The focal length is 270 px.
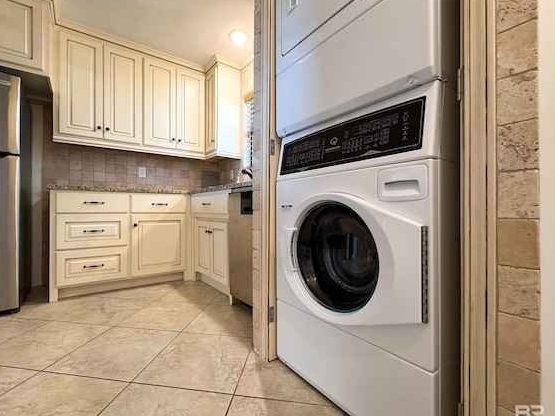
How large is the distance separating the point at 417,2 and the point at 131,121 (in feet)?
8.00

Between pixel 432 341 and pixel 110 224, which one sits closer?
pixel 432 341

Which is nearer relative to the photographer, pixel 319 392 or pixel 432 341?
pixel 432 341

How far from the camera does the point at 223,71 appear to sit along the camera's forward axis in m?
2.72

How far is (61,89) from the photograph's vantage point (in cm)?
208

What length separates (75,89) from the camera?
7.01 ft

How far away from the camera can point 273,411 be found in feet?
2.95

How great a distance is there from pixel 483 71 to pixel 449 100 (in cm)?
10

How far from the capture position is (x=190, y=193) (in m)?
2.53

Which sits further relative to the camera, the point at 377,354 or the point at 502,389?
the point at 377,354

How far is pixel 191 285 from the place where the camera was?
2401 mm

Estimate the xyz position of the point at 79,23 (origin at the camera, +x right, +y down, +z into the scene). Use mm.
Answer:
(-1635, -1518, 2129)

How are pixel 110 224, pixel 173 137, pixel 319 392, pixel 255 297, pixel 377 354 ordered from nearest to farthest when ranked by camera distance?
pixel 377 354 → pixel 319 392 → pixel 255 297 → pixel 110 224 → pixel 173 137

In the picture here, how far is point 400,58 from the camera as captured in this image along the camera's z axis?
736 millimetres

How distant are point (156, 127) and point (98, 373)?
2139 millimetres

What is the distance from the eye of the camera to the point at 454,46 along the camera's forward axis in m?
0.73

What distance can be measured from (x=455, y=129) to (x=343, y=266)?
0.53 metres

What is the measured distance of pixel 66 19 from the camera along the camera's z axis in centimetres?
207

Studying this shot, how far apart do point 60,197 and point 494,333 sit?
2.47m

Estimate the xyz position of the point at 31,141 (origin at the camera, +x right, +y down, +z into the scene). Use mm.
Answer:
(-2108, -568, 2182)

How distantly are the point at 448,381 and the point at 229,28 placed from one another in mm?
2633

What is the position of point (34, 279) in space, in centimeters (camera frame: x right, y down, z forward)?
(-210, 62, 220)

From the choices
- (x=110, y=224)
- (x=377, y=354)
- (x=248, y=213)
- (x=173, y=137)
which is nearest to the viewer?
(x=377, y=354)
